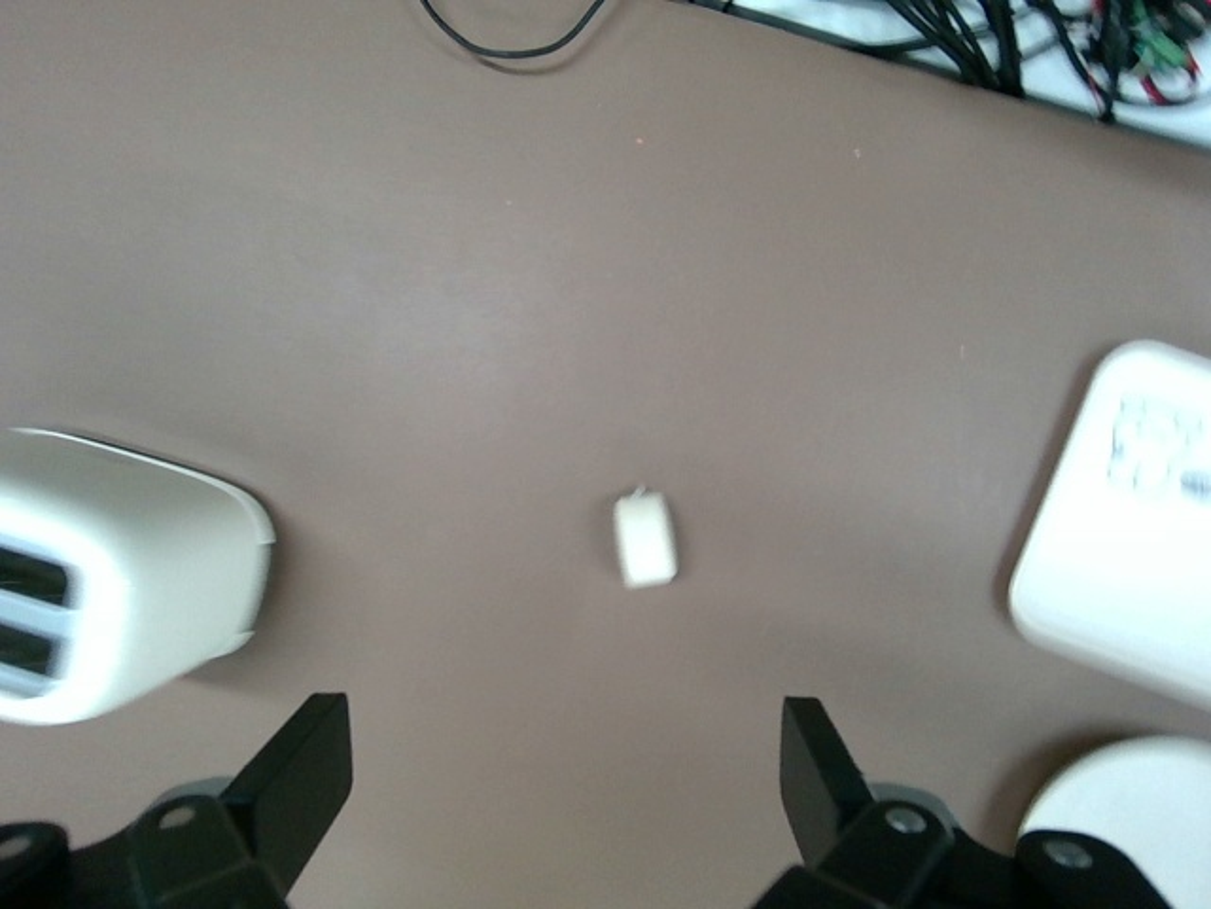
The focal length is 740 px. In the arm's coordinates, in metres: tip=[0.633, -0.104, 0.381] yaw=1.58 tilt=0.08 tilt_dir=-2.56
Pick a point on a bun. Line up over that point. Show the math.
Bun: pixel (644, 540)
Going straight down, the gripper lands at: (620, 540)
Error right in the picture ≈ 0.017 m
Error up in the picture ≈ 0.000 m
Picture right, in the arm's axes = (cos(yaw), sin(yaw)) = (cos(1.58), sin(1.58)) = (-0.009, 1.000)
Picture up, in the arm's axes = (-sin(yaw), cos(yaw)) = (-1.000, -0.009)
Move = error right * picture right + error up * picture up = 0.017 * (-0.009, 1.000) + 0.000 * (-1.000, -0.009) = (0.000, 0.017) m
Target = tip + move = (0.633, -0.104) + (0.000, 0.017) = (0.633, -0.087) m
Length of the move = sqrt(0.000^2 + 0.017^2) = 0.017 m
Lined up already (within 0.02 m)? 0.017 < 0.02, so yes
